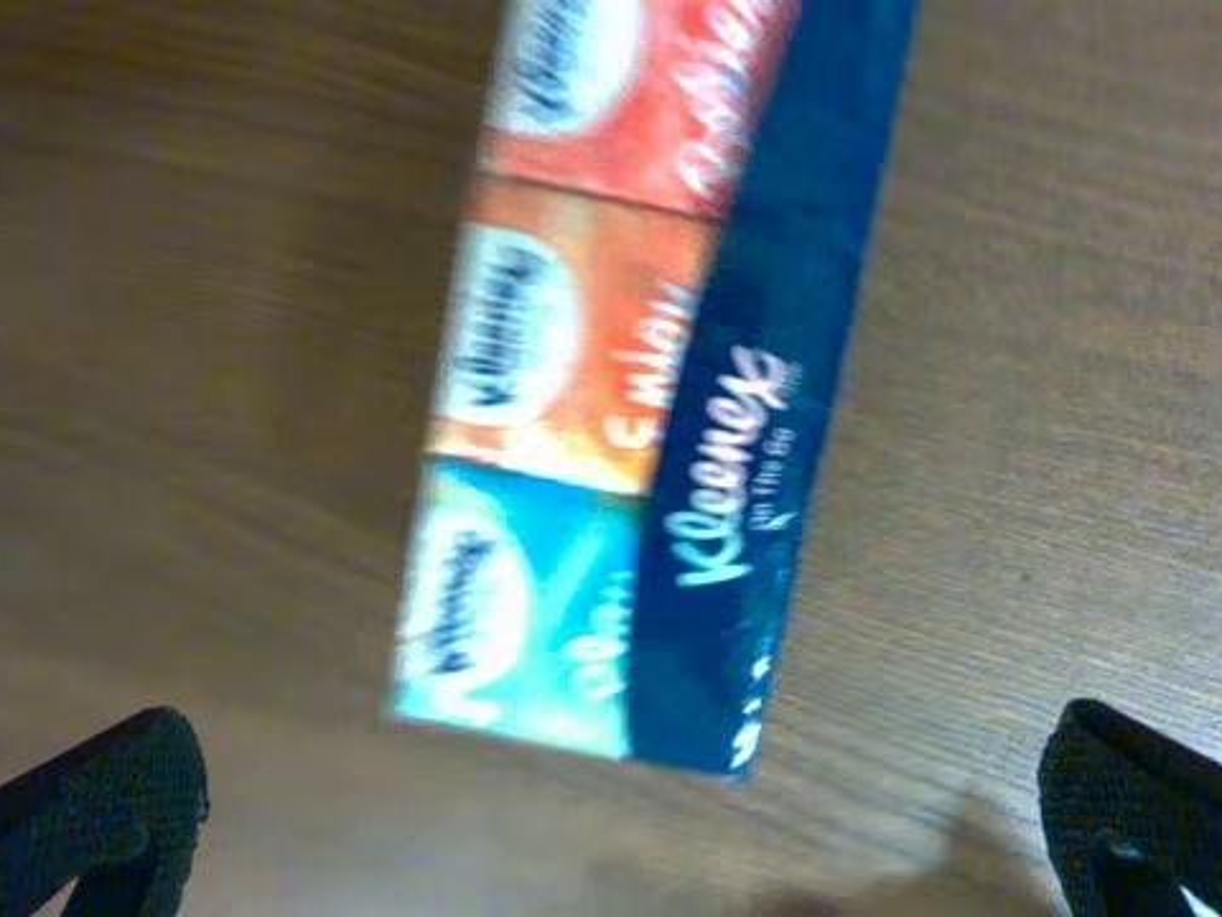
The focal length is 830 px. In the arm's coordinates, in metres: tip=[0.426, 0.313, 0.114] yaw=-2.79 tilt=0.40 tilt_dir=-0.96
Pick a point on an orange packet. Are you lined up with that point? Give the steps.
Orange packet: at (579, 268)
Spot straight below the gripper: (669, 617)
Error right in the image ≈ -0.017 m
Error up in the image ≈ 0.065 m
Image right, in the arm's axes = (cos(yaw), sin(yaw)) = (cos(-2.79), sin(-2.79)) = (-0.939, -0.344)
Image up, in the arm's axes = (-sin(yaw), cos(yaw)) = (0.344, -0.939)
Move = error right × image right + error up × image up = -0.017 × (-0.939, -0.344) + 0.065 × (0.344, -0.939) = (0.038, -0.055) m
New position = tip + move = (0.426, 0.313) + (0.038, -0.055) = (0.464, 0.258) m
Length of the move = √(0.038² + (-0.055)²) = 0.067 m
Lined up (within 0.02 m)? 0.067 ≥ 0.02, so no
